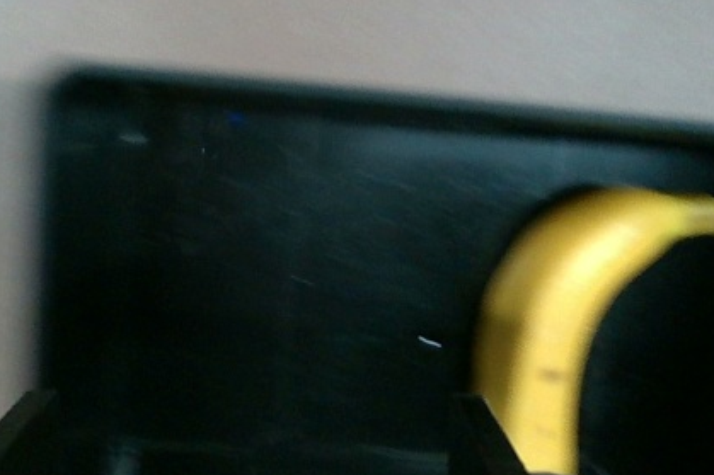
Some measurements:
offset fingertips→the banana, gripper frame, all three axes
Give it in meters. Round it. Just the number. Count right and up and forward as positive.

(0.12, 0.02, 0.12)

